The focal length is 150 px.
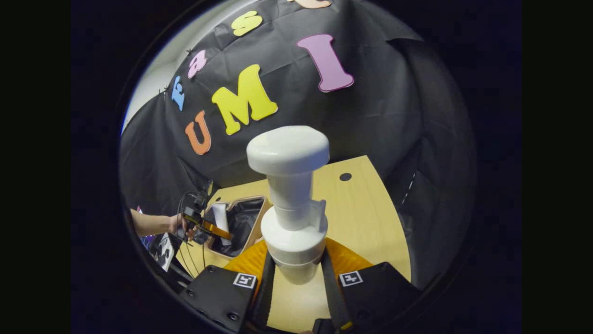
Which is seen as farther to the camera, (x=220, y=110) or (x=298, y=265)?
(x=220, y=110)

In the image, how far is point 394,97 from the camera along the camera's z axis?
0.59 m

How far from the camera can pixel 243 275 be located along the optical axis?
65mm

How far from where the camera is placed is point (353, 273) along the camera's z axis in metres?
0.06

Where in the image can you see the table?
(366, 223)

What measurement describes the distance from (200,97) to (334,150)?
0.87 metres

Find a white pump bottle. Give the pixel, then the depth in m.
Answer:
(292, 204), 0.073 m

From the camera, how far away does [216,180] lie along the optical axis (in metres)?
1.07

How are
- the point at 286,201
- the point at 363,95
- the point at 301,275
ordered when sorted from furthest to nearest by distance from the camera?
the point at 363,95, the point at 301,275, the point at 286,201

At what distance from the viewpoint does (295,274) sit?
0.341 feet

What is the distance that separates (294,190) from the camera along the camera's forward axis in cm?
6.9

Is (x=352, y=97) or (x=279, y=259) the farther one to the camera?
(x=352, y=97)

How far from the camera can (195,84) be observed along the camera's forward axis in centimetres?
65.4

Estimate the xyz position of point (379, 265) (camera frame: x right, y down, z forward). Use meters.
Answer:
(0.052, 0.066, 0.065)

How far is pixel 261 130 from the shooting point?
0.79m

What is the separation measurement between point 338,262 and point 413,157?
94.9cm

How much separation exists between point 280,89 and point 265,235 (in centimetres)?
74.3

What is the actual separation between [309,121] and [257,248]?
71.3 centimetres

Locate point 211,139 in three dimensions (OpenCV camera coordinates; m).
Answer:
(-0.537, -0.211, 0.867)

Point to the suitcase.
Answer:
[253, 223]
